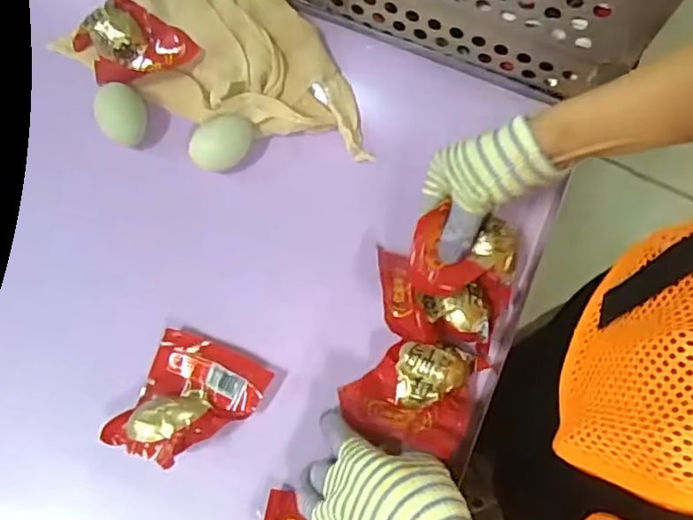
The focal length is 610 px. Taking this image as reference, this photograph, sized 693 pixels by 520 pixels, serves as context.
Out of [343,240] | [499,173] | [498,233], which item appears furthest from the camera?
[343,240]

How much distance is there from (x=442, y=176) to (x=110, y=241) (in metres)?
0.31

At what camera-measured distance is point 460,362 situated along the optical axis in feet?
1.56

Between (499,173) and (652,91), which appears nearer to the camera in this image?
(652,91)

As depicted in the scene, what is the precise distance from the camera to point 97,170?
575 millimetres

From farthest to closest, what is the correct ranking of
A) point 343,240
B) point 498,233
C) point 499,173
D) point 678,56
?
point 343,240 → point 498,233 → point 499,173 → point 678,56

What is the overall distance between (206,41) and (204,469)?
0.38 meters

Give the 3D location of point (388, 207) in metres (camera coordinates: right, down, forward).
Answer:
(0.038, -0.047, 0.548)

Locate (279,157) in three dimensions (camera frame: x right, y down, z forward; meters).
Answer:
(-0.061, -0.094, 0.563)

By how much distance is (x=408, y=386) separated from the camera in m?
0.48

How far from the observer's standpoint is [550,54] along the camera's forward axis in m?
0.51

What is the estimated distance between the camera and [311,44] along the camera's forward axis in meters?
0.55

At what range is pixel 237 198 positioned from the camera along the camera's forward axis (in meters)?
0.55

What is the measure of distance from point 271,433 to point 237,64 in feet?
1.08

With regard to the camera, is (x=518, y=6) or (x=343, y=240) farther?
(x=343, y=240)

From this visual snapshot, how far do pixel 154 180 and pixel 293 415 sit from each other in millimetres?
249

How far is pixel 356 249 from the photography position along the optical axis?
0.54 metres

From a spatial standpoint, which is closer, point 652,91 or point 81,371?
point 652,91

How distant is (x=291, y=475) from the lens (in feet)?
1.59

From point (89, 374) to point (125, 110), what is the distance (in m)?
0.23

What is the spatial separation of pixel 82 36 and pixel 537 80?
43.1cm

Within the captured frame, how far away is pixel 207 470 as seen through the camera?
494 mm

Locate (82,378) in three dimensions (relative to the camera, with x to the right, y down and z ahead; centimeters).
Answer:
(-22.4, 10.1, 51.9)
